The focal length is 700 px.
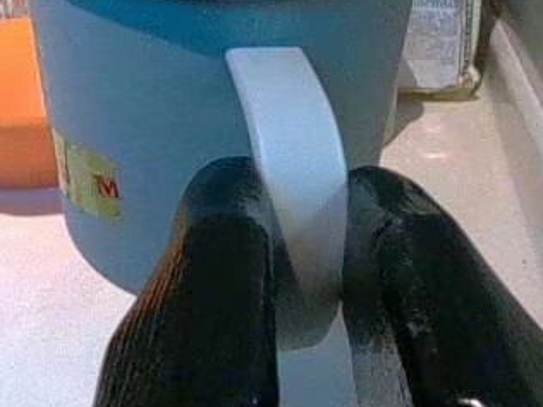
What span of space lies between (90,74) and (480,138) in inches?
12.45

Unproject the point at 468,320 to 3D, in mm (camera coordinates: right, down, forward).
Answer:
(18, 11, 66)

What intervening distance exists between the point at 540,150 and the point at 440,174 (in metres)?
0.05

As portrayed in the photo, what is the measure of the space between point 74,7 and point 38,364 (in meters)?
0.15

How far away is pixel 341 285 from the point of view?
0.10m

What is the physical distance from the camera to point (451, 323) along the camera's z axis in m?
0.07

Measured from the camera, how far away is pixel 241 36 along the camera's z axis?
10.4 cm

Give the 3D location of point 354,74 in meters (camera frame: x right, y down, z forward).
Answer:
(0.015, -0.023, 0.123)

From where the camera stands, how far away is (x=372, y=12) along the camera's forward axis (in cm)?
11.6

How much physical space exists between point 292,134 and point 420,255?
0.084ft

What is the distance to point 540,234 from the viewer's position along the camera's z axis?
29.5 cm

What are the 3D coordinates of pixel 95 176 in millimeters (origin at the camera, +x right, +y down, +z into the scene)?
(-35, -5, 138)

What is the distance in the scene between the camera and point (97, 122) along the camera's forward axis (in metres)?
0.13

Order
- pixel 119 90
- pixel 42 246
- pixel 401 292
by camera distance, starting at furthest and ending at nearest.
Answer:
pixel 42 246, pixel 119 90, pixel 401 292

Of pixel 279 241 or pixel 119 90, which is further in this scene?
pixel 119 90

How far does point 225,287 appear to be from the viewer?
2.69 inches

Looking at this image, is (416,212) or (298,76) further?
(298,76)

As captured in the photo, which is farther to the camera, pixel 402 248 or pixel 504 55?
pixel 504 55

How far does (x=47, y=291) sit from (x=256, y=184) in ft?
0.66

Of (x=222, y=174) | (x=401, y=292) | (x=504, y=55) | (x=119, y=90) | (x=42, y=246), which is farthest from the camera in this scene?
(x=504, y=55)

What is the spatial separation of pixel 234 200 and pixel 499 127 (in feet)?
1.18

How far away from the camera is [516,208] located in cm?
32.5

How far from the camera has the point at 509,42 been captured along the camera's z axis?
1.484ft
